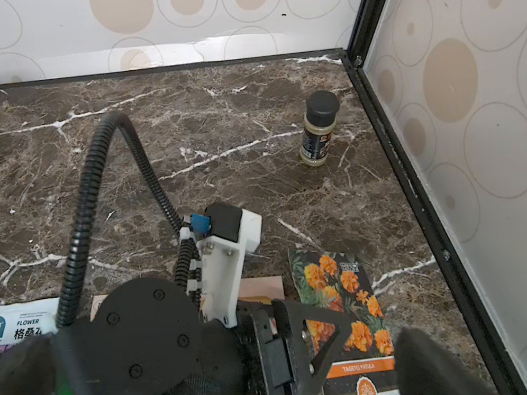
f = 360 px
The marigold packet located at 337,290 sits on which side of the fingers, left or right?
Right
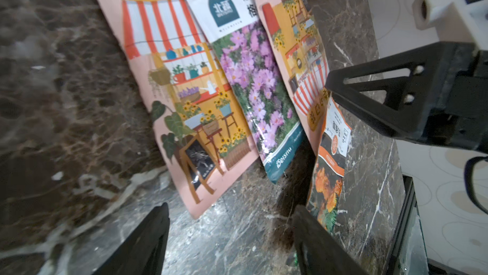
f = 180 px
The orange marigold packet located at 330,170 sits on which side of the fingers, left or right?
Right
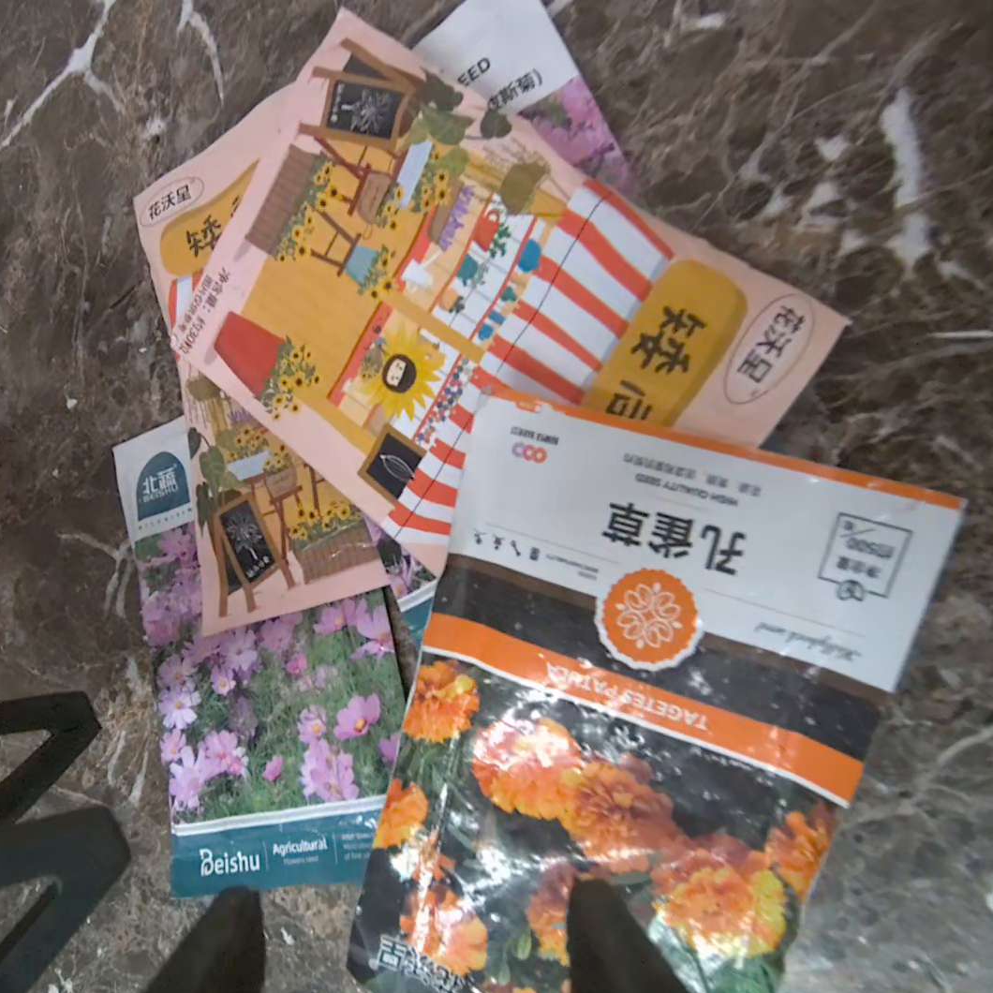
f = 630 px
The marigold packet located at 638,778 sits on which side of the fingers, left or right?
Right
